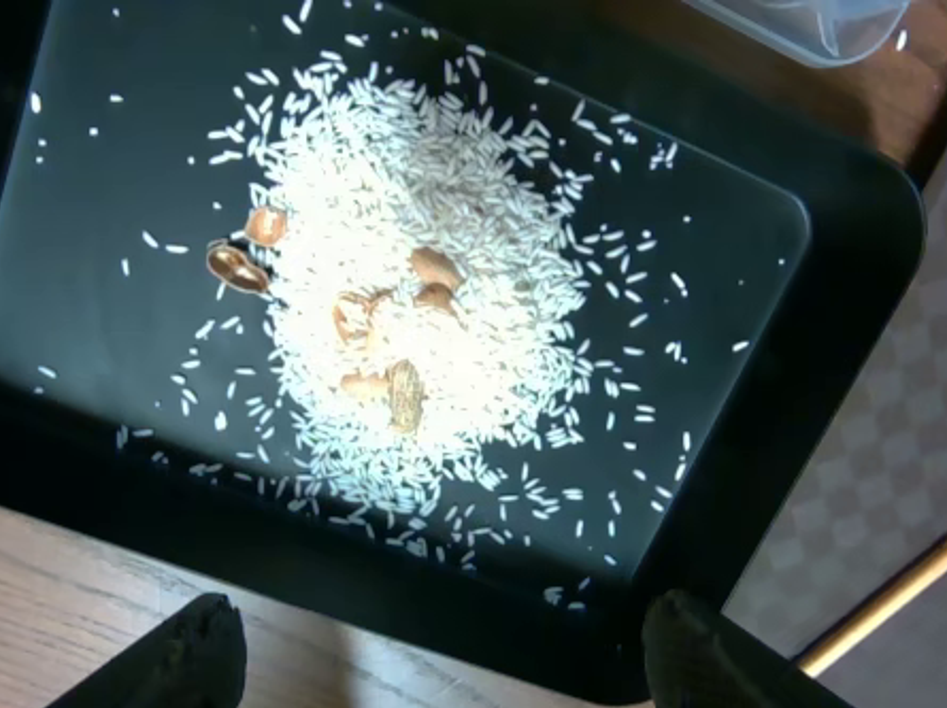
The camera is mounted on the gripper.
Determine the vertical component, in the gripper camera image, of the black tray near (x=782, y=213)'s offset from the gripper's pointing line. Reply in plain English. About 2.3 centimeters up.
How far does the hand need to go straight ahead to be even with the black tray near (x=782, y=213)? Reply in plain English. Roughly 15.8 centimeters.
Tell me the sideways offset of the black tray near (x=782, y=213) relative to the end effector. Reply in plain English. Something like 11.3 centimeters to the right.
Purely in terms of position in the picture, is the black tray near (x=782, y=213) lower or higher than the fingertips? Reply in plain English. The black tray near (x=782, y=213) is higher in the picture.
